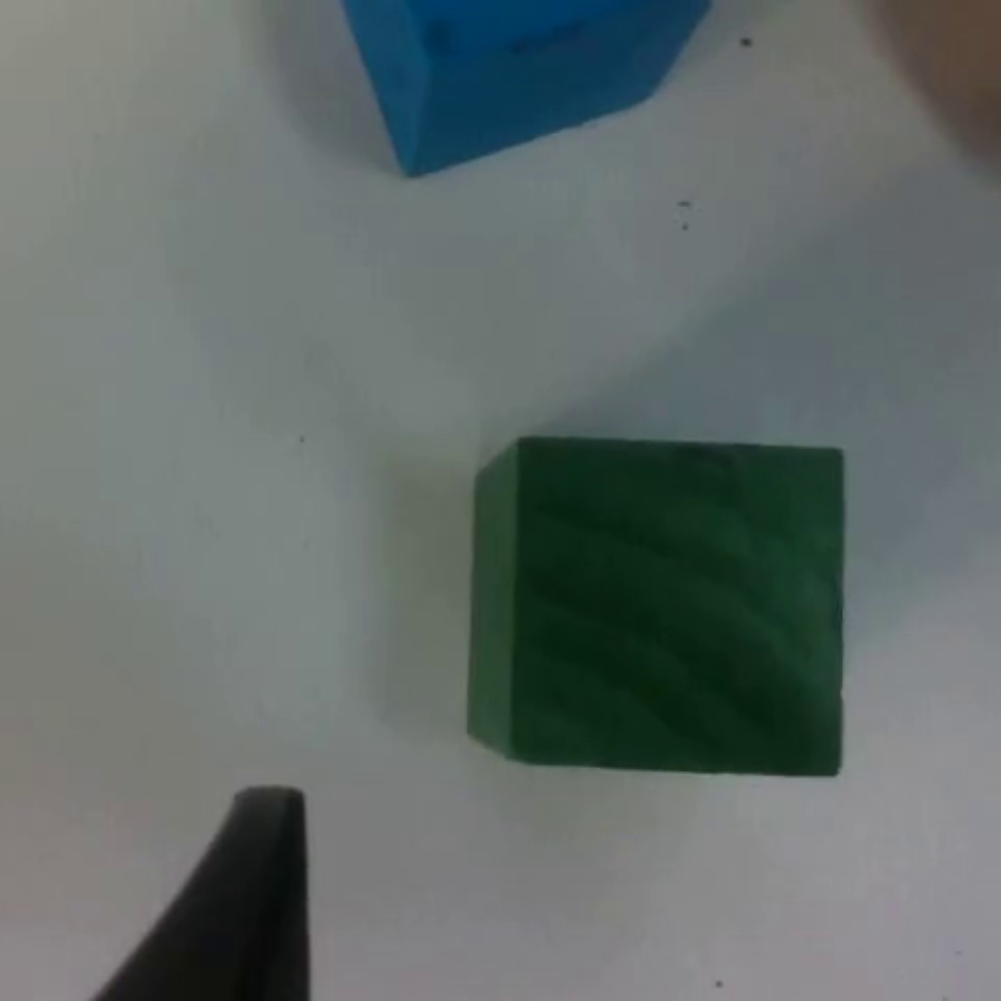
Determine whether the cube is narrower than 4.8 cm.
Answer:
nope
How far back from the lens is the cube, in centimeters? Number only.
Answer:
19.2
